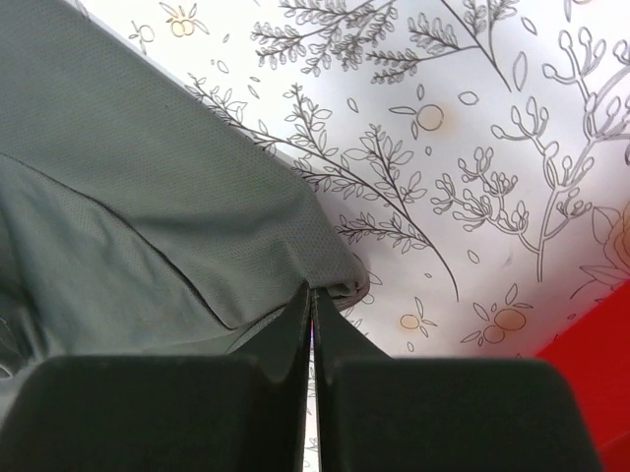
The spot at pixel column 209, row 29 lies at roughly 13.7 cm from the camera.
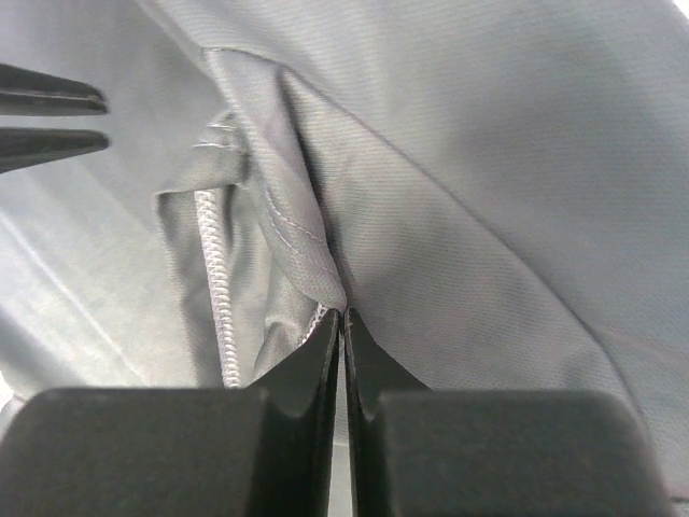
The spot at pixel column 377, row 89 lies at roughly 12.4 cm from the camera.
